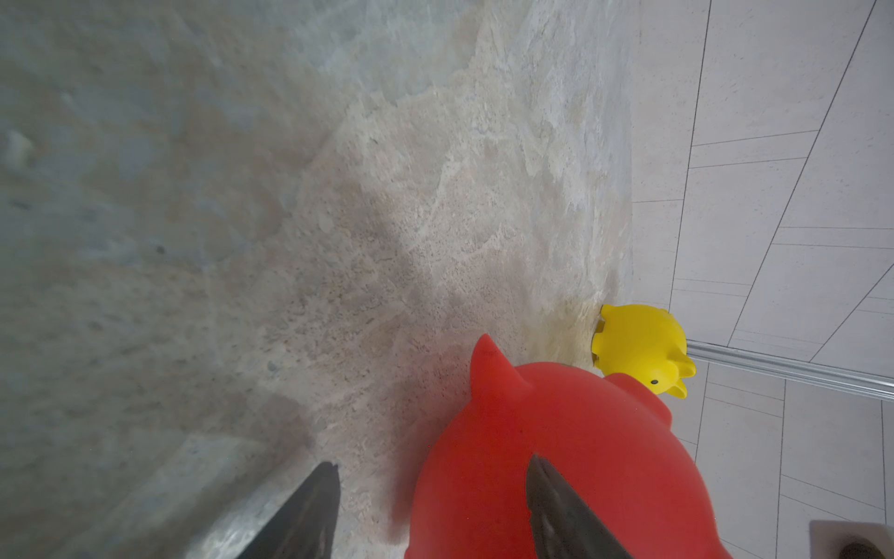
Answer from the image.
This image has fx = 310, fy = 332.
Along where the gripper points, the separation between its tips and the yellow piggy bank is 26cm.
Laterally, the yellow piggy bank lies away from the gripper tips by 26cm to the right.
